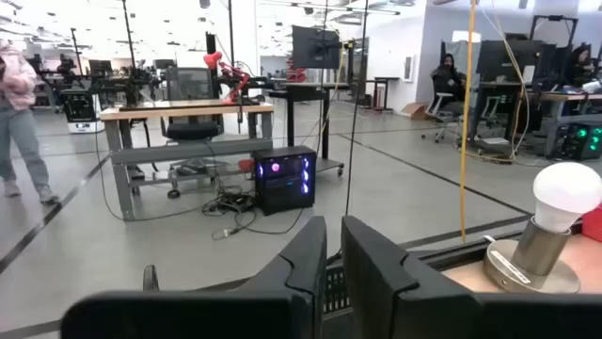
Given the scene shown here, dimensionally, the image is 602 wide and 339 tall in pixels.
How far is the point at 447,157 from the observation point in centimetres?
396.2

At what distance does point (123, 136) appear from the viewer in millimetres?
2371

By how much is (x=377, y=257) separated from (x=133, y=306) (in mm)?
54

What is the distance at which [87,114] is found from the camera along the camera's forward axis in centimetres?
423.6

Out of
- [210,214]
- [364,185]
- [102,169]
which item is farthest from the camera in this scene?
[102,169]

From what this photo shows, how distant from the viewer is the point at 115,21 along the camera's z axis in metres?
4.447

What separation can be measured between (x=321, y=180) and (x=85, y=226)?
2054 mm

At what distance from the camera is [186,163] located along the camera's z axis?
2.890 metres

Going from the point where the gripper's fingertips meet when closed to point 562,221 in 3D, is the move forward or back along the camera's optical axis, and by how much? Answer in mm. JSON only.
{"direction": "forward", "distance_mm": 219}

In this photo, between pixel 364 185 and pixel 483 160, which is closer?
pixel 364 185

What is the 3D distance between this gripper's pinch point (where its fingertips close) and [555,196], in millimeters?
332

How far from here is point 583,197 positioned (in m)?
0.309

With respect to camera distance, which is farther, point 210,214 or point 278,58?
point 278,58

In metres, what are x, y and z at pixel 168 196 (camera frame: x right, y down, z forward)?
(-1.218, 0.214, 2.743)

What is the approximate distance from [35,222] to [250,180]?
1.653 meters

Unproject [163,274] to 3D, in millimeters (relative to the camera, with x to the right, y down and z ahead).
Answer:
(-794, 576, 1712)

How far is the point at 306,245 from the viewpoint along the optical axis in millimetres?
80

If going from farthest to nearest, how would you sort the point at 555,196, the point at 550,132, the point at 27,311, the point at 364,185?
the point at 550,132
the point at 364,185
the point at 27,311
the point at 555,196

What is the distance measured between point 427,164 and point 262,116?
7.261ft

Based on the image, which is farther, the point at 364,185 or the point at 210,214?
the point at 364,185

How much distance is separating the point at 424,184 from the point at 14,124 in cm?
366.0

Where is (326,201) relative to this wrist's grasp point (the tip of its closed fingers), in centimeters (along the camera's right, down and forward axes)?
(19.3, 23.7, 255.6)

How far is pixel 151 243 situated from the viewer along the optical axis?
2.007 metres

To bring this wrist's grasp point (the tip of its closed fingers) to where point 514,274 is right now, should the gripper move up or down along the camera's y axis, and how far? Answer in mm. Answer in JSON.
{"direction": "down", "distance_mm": 101}

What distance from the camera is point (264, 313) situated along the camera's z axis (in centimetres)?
3.5

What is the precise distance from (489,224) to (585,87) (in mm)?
2922

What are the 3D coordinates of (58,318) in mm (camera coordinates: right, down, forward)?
(-1129, 673, 1389)
